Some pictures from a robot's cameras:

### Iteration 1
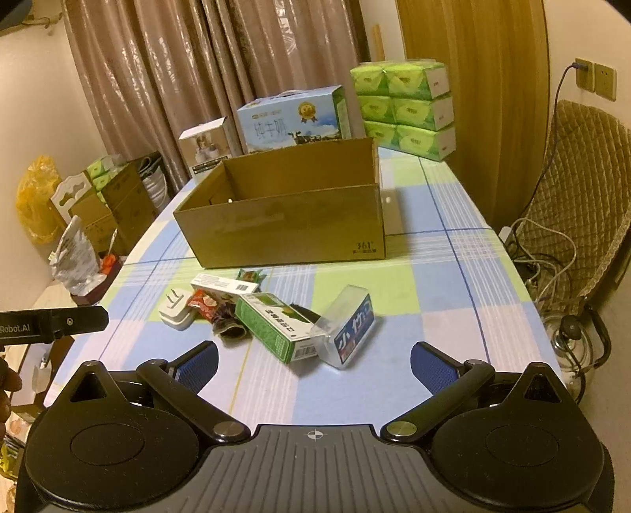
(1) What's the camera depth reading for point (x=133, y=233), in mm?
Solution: 1295 mm.
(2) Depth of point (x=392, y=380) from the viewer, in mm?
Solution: 306 mm.

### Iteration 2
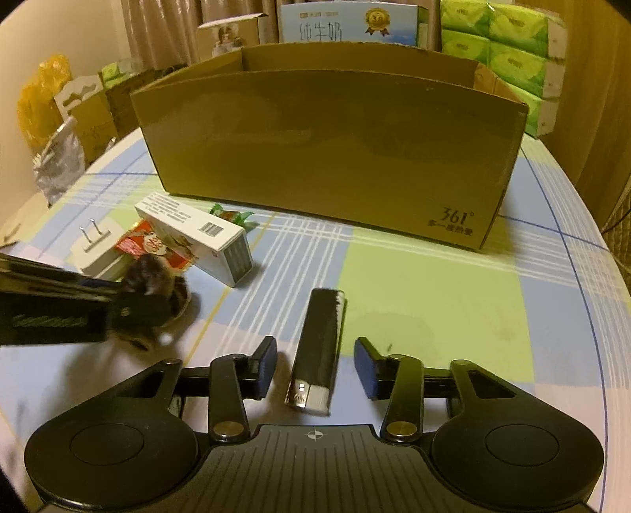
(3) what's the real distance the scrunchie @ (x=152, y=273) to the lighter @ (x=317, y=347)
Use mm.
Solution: 112 mm.
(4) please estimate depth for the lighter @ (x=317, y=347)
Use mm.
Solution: 168 mm.
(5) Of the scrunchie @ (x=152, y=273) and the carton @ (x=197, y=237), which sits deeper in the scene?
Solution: The carton.
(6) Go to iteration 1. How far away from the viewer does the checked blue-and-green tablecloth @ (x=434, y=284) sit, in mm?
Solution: 398 mm.
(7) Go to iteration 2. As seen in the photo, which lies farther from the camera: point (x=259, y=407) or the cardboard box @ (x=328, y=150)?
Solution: The cardboard box @ (x=328, y=150).

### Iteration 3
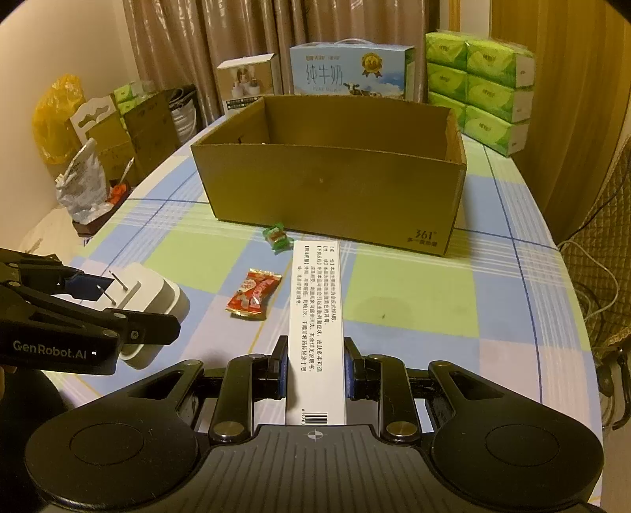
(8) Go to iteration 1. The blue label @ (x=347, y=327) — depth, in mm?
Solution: 317 mm.
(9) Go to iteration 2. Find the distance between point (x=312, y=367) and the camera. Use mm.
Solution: 160 mm.
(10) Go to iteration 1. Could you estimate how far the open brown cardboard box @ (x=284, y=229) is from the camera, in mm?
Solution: 443 mm.
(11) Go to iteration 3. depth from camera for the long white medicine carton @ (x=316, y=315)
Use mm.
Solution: 129 mm.
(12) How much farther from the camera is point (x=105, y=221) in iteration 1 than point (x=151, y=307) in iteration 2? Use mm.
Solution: 976 mm.
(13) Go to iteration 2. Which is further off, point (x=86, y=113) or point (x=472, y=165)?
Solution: Point (x=86, y=113).
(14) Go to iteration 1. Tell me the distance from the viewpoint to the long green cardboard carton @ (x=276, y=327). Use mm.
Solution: 324 mm.
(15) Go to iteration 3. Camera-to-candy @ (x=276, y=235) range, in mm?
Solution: 384 mm.
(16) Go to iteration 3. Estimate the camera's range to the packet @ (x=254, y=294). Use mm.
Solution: 312 mm.
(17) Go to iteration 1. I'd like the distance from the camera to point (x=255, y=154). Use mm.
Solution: 581 mm.
